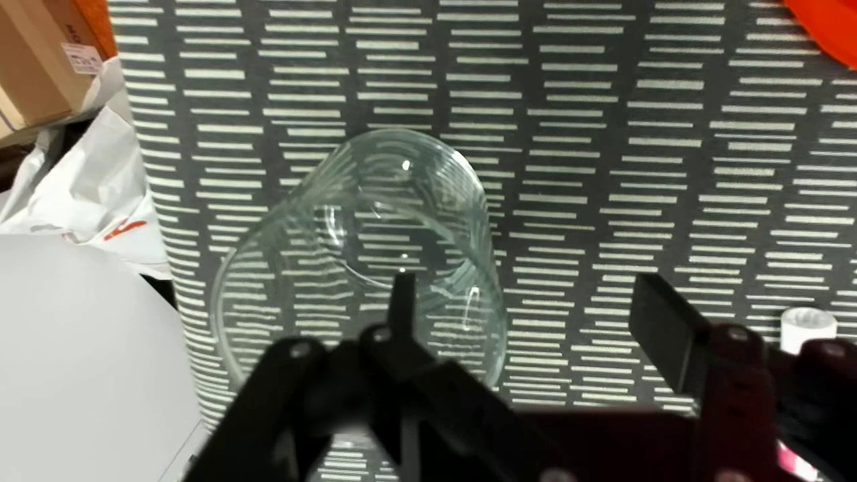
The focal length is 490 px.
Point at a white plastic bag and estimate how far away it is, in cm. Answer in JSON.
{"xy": [84, 203], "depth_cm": 58.3}
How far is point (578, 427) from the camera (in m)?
0.091
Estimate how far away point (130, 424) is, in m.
0.716
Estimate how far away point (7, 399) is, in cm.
59.6
